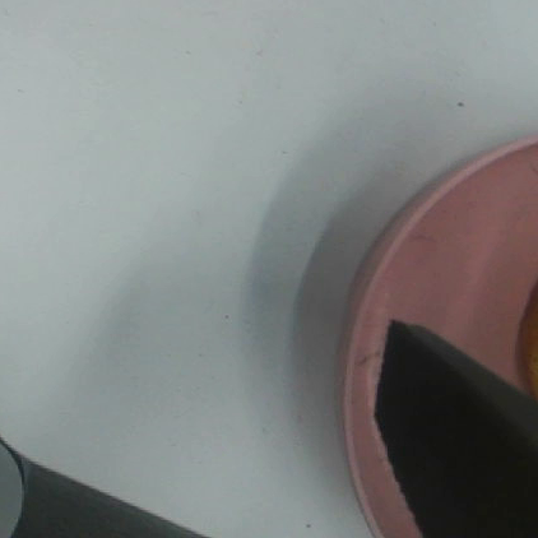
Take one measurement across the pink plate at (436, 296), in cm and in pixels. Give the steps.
Actual span ≈ 7.7 cm
Edge pixels: (358, 279), (517, 348)
Span in the image = √((517 - 358)² + (348 - 279)²) = 173 px
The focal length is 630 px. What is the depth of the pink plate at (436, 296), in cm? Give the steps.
Depth = focal length · actual span / span in the image = 630 · 7.7 / 173 = 28.0 cm
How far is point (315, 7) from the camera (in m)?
0.269
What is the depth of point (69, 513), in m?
0.252
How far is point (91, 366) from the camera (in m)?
0.254
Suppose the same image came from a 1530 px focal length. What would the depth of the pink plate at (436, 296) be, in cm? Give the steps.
Depth = focal length · actual span / span in the image = 1530 · 7.7 / 173 = 68.1 cm
